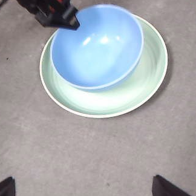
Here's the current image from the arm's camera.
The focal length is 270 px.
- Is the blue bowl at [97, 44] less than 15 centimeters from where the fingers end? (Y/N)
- N
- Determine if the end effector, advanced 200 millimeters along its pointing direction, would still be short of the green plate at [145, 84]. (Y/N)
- Y
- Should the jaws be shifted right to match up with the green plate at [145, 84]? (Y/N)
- Y
